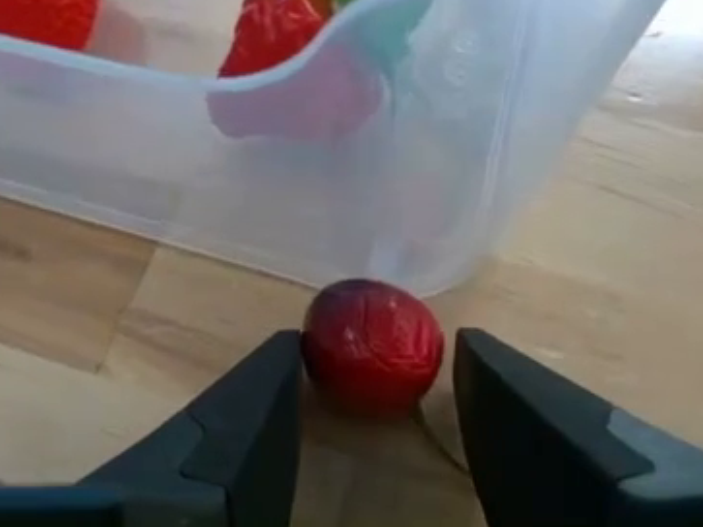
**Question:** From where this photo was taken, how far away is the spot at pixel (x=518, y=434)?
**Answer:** 0.080 m

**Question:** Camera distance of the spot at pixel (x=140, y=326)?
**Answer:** 0.122 m

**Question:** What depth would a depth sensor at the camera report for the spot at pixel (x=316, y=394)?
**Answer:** 0.113 m

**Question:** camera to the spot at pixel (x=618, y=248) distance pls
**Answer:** 0.129 m

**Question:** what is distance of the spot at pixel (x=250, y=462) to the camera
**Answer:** 0.064 m

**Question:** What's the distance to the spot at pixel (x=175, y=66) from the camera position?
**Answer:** 0.154 m

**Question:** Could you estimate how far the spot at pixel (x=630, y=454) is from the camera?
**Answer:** 0.066 m

